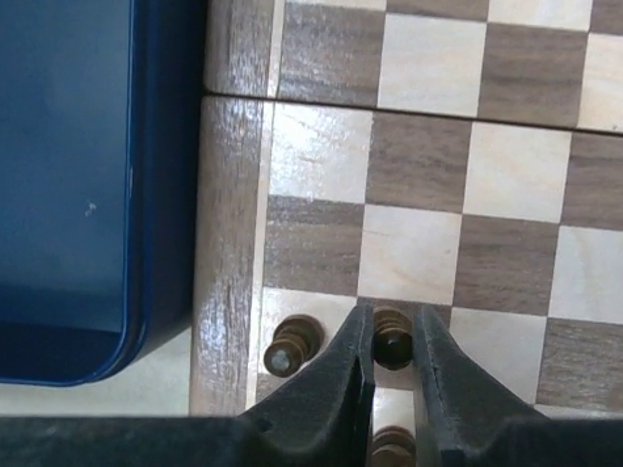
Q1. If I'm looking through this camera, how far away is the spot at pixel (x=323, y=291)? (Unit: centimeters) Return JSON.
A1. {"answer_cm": 18.4}

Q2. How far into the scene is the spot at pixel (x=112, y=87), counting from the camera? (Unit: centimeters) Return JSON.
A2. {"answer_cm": 21.6}

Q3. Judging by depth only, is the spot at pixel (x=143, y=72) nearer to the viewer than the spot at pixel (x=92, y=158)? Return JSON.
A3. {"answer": true}

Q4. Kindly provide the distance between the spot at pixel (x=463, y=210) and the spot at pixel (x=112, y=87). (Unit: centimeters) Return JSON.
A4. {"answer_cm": 13.1}

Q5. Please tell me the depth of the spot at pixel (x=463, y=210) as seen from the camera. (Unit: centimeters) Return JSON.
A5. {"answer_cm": 17.3}

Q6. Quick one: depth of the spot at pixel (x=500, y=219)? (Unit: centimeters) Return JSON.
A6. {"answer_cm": 17.1}

